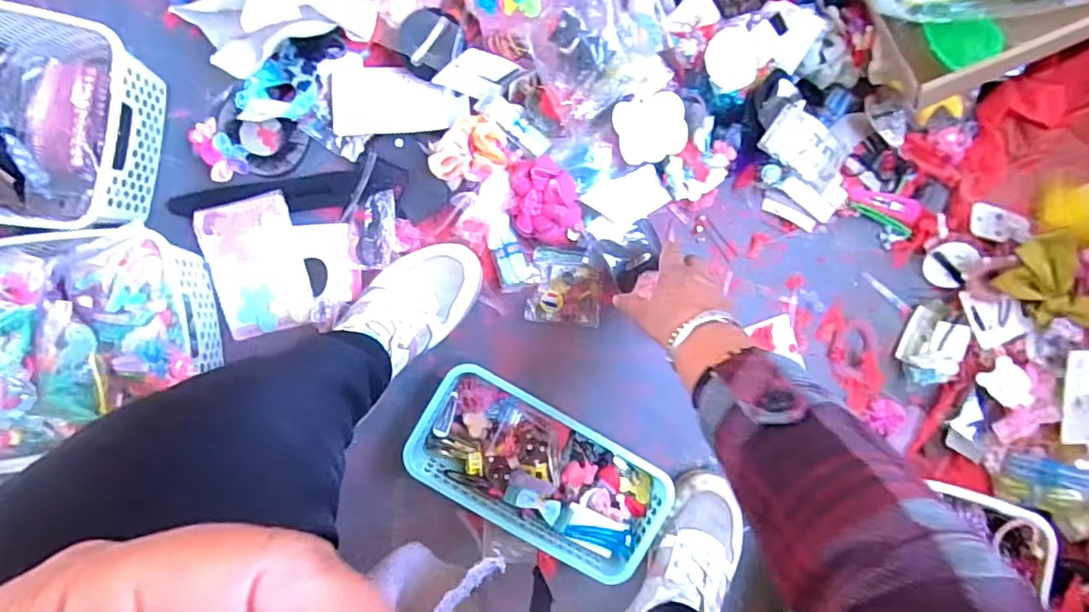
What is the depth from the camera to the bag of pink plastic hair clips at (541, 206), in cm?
58.6
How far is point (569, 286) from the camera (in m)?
0.598
